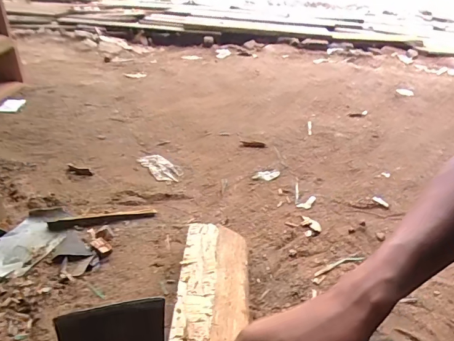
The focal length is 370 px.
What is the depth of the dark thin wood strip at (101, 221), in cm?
68.0
